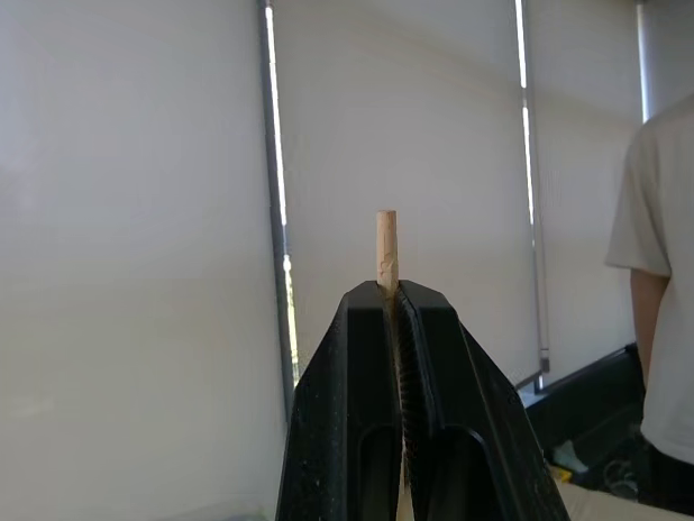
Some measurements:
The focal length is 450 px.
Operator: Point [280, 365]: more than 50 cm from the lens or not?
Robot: Yes.
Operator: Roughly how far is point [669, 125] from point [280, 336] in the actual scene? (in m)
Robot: 0.880 m.
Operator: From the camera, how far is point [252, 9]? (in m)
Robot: 0.897 m.
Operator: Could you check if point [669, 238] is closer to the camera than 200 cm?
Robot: Yes.
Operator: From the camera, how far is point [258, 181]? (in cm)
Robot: 92.1 cm.
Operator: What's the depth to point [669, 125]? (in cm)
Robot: 84.7 cm.
